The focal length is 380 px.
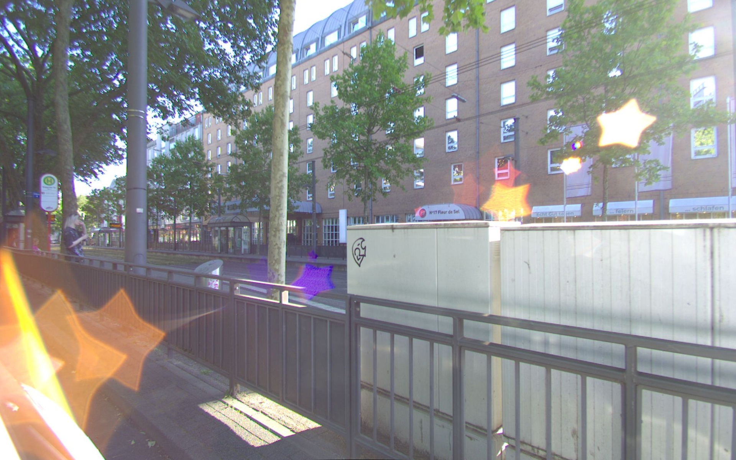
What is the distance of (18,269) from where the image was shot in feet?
43.7

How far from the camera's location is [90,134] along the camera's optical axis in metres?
19.2

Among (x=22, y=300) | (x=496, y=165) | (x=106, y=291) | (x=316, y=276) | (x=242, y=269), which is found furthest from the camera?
(x=496, y=165)

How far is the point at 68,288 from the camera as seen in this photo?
7.73 m

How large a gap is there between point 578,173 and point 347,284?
622 inches

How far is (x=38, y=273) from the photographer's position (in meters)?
9.95

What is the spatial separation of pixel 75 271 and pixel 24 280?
7.37 metres

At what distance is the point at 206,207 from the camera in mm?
38079

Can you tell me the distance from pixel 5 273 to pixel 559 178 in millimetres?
30781

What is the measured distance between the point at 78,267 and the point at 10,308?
2.80 metres

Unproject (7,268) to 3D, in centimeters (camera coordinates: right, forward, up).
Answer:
(-1550, 1673, -170)

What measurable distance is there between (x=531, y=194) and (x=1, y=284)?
28426mm

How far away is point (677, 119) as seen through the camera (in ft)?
36.9

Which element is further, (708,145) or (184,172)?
(184,172)

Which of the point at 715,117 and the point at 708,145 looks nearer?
the point at 715,117

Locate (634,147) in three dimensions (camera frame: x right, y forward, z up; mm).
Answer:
(7762, 10919, 2261)

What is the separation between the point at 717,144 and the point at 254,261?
27393 mm

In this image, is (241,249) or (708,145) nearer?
(708,145)

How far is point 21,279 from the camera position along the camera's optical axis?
12.9 m

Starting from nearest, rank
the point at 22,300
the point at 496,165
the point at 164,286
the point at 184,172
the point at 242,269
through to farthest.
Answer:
the point at 22,300 < the point at 164,286 < the point at 242,269 < the point at 496,165 < the point at 184,172

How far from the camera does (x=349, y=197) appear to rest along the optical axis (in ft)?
72.0

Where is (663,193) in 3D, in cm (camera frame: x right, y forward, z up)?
(1773, 2248, 204)

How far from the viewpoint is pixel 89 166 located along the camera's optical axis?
122ft
